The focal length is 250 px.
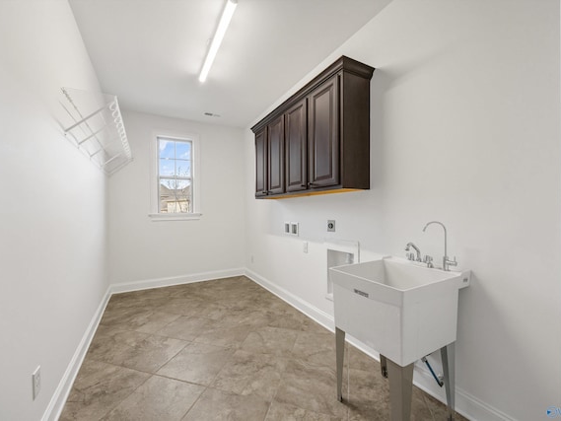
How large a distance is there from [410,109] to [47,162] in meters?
2.40

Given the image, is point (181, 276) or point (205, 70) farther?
point (181, 276)

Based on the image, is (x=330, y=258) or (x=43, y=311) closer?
(x=43, y=311)

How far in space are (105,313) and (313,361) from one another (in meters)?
2.58

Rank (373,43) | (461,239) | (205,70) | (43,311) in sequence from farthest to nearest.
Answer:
(205,70) → (373,43) → (461,239) → (43,311)

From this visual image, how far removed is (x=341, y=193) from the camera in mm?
2491

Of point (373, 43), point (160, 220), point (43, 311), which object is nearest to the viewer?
point (43, 311)

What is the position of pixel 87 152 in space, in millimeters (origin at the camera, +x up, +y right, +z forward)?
(557, -1857, 2333)

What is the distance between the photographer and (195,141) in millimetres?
4338

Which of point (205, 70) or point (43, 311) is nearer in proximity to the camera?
point (43, 311)

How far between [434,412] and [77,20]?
383 centimetres

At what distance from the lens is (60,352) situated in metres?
1.59

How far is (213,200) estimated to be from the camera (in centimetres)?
450

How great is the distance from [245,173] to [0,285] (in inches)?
153

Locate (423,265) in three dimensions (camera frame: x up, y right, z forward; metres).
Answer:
(-0.37, 0.96, 1.75)

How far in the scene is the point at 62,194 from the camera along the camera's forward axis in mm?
1662

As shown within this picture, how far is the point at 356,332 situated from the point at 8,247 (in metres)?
1.75

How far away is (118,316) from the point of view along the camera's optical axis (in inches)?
113

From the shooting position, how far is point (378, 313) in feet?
4.50

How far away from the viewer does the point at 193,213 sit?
4313mm

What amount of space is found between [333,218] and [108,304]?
10.3 feet

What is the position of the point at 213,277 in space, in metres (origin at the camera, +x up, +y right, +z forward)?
(-1.20, -1.21, 4.44)

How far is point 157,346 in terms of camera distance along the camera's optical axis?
7.42ft
